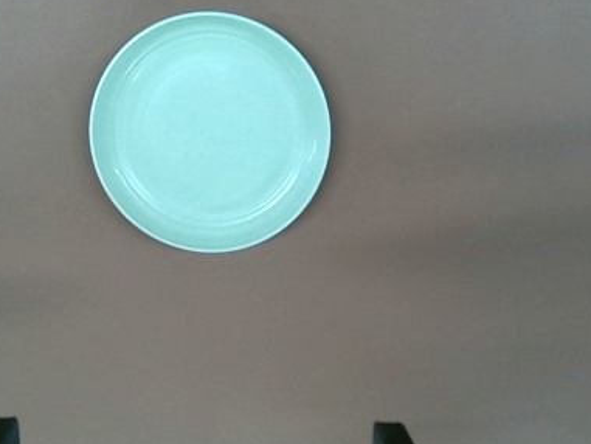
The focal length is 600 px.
### Checking: how far is the green plate located at column 208, row 132 from my camera right now? Reply in plain English.
The distance between the camera and the green plate located at column 208, row 132 comes out to 50.8cm.

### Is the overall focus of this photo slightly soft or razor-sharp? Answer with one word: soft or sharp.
Soft

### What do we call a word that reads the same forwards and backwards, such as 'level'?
A word that reads the same in both directions is called a palindrome.

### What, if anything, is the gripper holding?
Nothing

### Estimate the camera's range to the spot at pixel column 438, row 48. Reply in plain English.
Along the camera's viewing axis, the spot at pixel column 438, row 48 is 50.4cm out.

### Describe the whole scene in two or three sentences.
A round, pale turquoise plate lies on a plain brownish-grey surface, seen from above. The plate is empty, and the surface around it is mostly bare. Two dark gripper tips show at the bottom edge of the photo.

### Which is nearer to us in this shot, the spot at pixel column 180, row 351 or the spot at pixel column 36, row 11? Reply in plain English.
Comparing the spot at pixel column 180, row 351 and the spot at pixel column 36, row 11, the smaller distance from the camera belongs to the spot at pixel column 36, row 11.

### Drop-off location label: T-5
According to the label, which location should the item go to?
The item should go to location T-5.

### Report the depth value at the spot at pixel column 458, row 373. Reply in plain English.
The estimated depth of the spot at pixel column 458, row 373 from the camera is 59.6cm.

